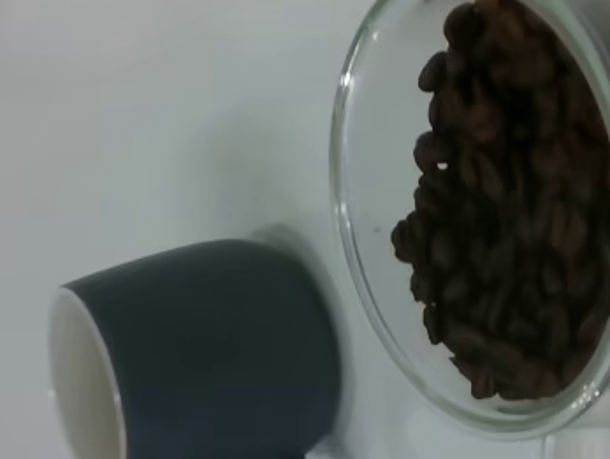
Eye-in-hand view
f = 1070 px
Input: Check whether the beans at (x=512, y=196) lies at a greater depth than the point at (x=201, y=182).
Output: no
Input: Length of the straight line joining the point at (x=282, y=449) and the point at (x=468, y=338) in inches? No need to be exact. Digits only.
Output: 7
Input: How far away from the viewer does the point at (x=468, y=338) sit in inches? No need to be exact. Digits only.
Output: 9
Input: distance camera the point at (x=155, y=125)
Answer in inches. No need to be exact. Digits only.
Output: 20
